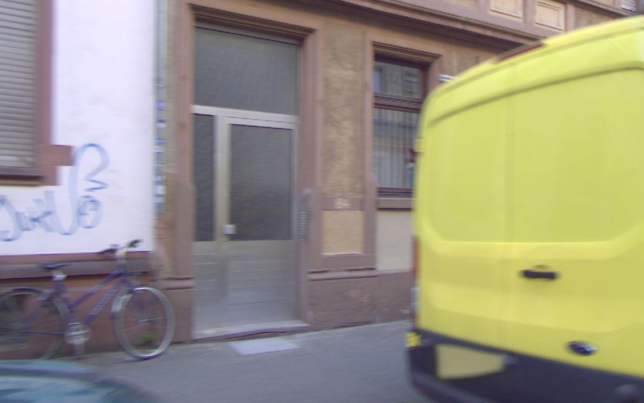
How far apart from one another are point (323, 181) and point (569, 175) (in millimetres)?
4195

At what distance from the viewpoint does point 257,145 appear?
322 inches

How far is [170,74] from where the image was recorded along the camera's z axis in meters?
5.84

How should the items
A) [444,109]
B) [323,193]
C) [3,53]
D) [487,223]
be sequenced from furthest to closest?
[323,193] → [3,53] → [444,109] → [487,223]

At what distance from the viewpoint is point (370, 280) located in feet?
23.0

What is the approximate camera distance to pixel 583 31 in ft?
9.10

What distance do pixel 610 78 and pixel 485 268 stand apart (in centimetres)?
117

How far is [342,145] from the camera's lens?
6934 mm

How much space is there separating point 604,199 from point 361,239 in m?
4.57

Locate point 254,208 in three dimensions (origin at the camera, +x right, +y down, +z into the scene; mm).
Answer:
(-828, 88, 6816)

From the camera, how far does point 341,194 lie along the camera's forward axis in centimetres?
693

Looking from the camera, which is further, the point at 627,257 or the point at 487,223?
the point at 487,223

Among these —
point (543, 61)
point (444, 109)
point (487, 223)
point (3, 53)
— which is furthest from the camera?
point (3, 53)

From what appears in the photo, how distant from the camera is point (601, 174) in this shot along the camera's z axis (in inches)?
104

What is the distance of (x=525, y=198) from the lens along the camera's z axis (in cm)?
299

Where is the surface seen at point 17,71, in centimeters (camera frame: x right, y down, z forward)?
(-294, -120, 540)

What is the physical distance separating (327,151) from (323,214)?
0.75 meters

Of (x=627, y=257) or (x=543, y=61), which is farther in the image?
(x=543, y=61)

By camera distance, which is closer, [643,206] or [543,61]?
[643,206]

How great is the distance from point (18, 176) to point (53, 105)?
72cm

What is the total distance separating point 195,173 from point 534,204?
417 cm

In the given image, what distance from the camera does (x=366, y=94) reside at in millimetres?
7171

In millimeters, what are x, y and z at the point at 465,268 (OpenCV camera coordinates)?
(866, 390, 3303)
